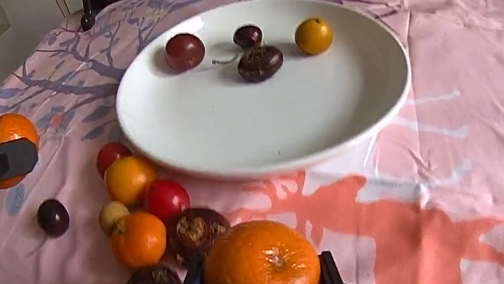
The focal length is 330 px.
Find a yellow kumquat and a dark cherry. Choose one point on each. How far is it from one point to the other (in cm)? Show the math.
Yellow kumquat: at (314, 35), depth ≈ 28.3 cm
Dark cherry: at (246, 35), depth ≈ 30.9 cm
Gap across the image ≈ 6.5 cm
Depth gap = 30.9 − 28.3 = 2.6 cm
Straight-line distance = √(gap across the image² + depth gap²) = √(6.5² + 2.6²) = 7.0 cm
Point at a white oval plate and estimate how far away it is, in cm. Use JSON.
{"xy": [269, 144], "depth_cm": 24.3}
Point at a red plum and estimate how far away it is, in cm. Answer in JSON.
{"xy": [184, 51], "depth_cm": 29.5}
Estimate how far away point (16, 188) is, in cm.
26.5
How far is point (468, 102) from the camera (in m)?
0.248
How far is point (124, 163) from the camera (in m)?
0.220
